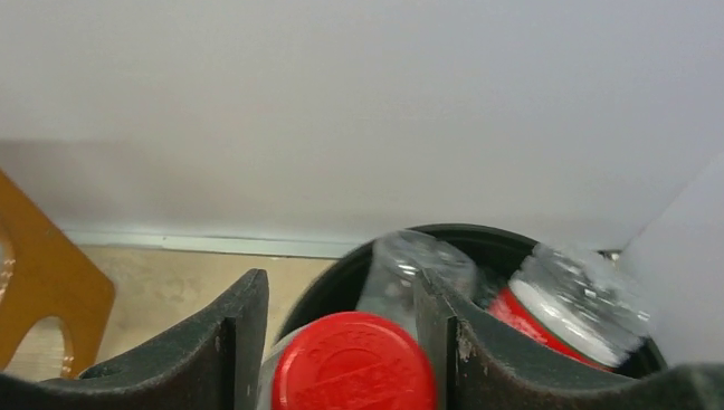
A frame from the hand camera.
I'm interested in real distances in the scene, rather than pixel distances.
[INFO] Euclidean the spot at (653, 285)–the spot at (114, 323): 64 centimetres.
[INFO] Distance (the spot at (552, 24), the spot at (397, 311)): 24 centimetres.
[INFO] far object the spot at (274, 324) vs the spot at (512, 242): The spot at (274, 324).
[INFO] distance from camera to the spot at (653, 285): 56 centimetres.
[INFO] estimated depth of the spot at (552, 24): 36 centimetres.
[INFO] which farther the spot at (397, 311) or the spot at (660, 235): The spot at (660, 235).
